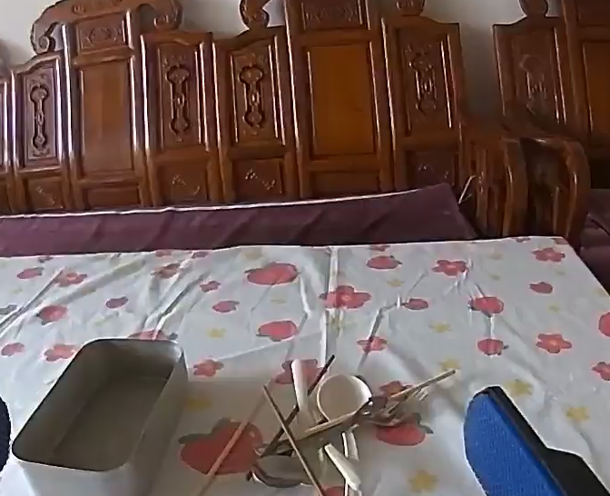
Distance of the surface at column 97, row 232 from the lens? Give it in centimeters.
roughly 143.2 centimeters

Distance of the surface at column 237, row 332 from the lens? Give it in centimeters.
roughly 71.2 centimeters

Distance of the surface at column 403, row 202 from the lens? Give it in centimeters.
roughly 143.6 centimeters

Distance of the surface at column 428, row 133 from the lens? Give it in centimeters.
roughly 150.2 centimeters

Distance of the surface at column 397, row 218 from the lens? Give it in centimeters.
roughly 134.1 centimeters

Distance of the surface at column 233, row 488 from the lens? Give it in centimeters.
roughly 46.0 centimeters

